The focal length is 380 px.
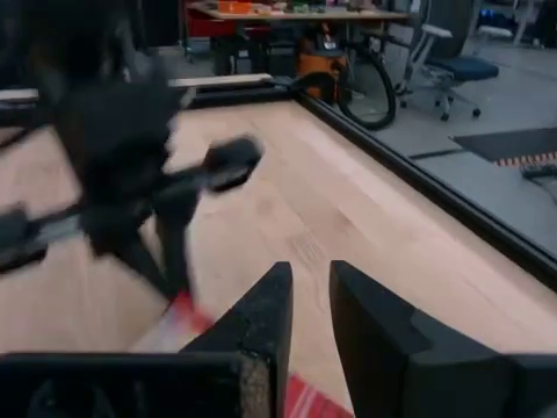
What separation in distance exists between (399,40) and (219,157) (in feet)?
12.578

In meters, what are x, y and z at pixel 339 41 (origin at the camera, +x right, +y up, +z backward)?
(0.511, 1.411, -3.158)

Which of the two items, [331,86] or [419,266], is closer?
[419,266]

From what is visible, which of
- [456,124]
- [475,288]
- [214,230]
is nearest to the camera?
[475,288]

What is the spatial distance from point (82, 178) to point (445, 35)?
10.744ft

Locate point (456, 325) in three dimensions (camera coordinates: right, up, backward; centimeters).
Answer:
(13.7, -9.0, -28.9)

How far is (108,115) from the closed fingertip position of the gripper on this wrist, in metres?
0.144

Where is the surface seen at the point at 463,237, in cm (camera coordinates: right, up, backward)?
(18.8, -2.9, -38.2)

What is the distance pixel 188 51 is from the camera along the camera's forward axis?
3843 mm

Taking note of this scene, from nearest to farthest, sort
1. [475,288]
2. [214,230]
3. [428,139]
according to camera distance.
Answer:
[475,288] → [214,230] → [428,139]

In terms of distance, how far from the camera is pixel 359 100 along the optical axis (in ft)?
10.997

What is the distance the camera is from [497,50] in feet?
16.433

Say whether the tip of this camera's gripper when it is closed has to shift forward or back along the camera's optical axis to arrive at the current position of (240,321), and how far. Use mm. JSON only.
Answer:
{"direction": "back", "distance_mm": 41}

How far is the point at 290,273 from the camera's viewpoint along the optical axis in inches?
3.86

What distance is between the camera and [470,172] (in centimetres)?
230.8

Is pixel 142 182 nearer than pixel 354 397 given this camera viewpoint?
No

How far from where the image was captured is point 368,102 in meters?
3.306

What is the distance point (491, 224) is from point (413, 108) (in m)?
3.199

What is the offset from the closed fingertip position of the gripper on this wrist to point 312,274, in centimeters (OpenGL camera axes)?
(2.1, -3.8, -21.8)

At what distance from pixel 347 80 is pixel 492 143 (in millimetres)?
1289

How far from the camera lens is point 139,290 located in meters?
0.298

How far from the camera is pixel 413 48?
317.2 centimetres

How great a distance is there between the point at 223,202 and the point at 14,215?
227mm

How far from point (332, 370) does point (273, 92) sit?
541 millimetres

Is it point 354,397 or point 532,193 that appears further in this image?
point 532,193

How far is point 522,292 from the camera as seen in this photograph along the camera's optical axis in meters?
0.323

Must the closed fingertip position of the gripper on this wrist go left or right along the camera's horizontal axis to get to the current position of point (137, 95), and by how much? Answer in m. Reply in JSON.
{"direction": "left", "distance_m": 0.084}
